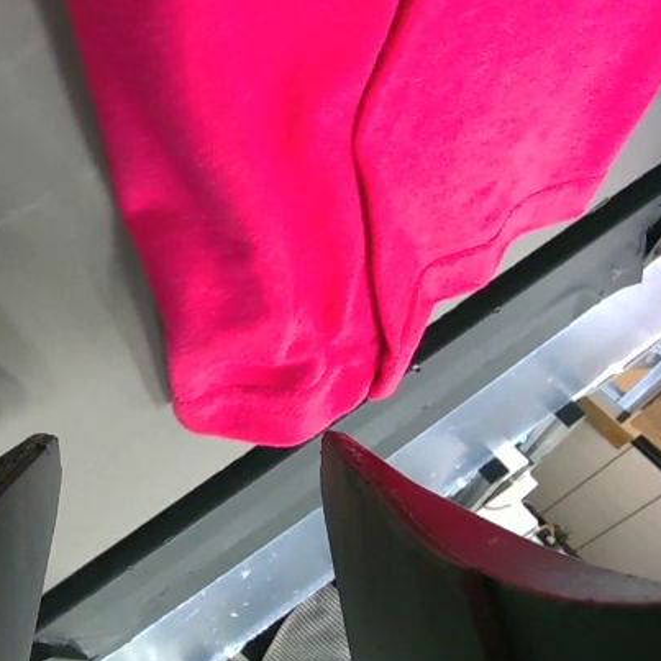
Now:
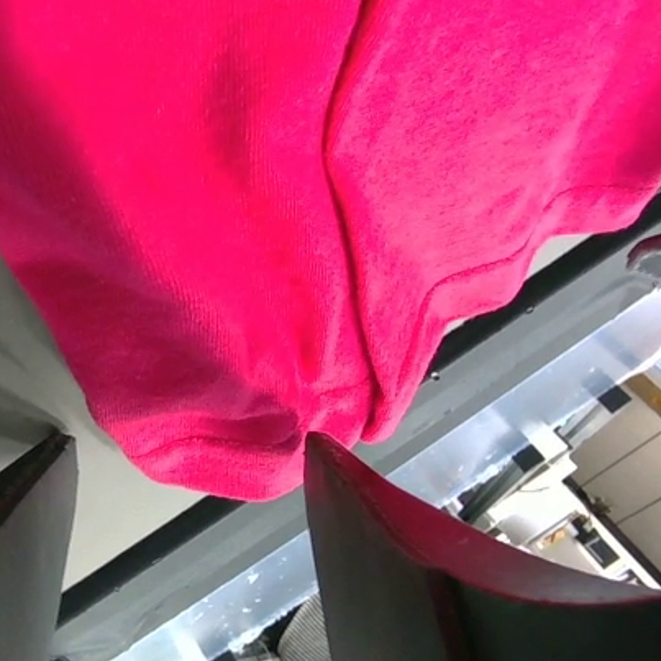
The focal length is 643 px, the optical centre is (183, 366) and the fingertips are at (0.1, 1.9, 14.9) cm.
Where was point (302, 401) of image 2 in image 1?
[325, 353]
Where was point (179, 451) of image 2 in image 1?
[221, 399]
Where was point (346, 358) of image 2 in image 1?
[361, 318]
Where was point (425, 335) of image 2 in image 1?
[419, 308]
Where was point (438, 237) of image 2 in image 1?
[431, 222]
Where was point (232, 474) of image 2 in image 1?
[263, 421]
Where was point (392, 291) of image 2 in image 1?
[396, 265]
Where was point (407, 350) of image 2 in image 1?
[406, 317]
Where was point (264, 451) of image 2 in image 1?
[294, 397]
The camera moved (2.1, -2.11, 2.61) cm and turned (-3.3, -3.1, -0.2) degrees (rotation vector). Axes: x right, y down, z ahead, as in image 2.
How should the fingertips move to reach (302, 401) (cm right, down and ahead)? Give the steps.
Same point in image 1: (325, 353)
Lens distortion: small
Without the rotation = (325, 353) rotated by (3.3, 3.1, 0.2) degrees = (363, 316)
Parallax in y = 316 - 401 = -85 px
Pixels from centre = 316 - 366 = -50 px
Depth = (focal length * move down - pixels from centre * move ahead) / parallax = (643 * (-2.11) - (-50) * 2.61) / (-85) = (-1356.73 - (-130.5)) / (-85) = -1226.23 / (-85) = 14.4 cm
Right of the camera = (x - centre x) * depth / focal length = (302 - 183) * 14.4 / 643 = 2.7 cm
Down from the camera = (y - centre y) * depth / focal length = (401 - 366) * 14.4 / 643 = 0.8 cm
From the fingertips = (right, down, depth) - fingertips = (2.7, 0.8, 14.4) - (0.1, 1.9, 14.9) = (2.6, -1.1, -0.5) cm
Between the fingers? maybe
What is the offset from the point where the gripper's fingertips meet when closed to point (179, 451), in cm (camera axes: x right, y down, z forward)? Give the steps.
Same point in image 1: (221, 399)
Lens distortion: small
Without the rotation = (221, 399) rotated by (3.3, 3.1, 0.2) degrees = (256, 362)
Parallax in y = 362 - 451 = -89 px
Pixels from centre = 362 - 366 = -4 px
Depth = (focal length * move down - pixels from centre * move ahead) / parallax = (643 * (-2.11) - (-4) * 2.61) / (-89) = (-1356.73 - (-10.44)) / (-89) = -1346.29 / (-89) = 15.1 cm
Right of the camera = (x - centre x) * depth / focal length = (179 - 183) * 15.1 / 643 = -0.1 cm
Down from the camera = (y - centre y) * depth / focal length = (451 - 366) * 15.1 / 643 = 2.0 cm
From the fingertips = (right, down, depth) - fingertips = (-0.1, 2.0, 15.1) - (0.1, 1.9, 14.9) = (-0.2, 0.1, 0.2) cm
Between the fingers? yes
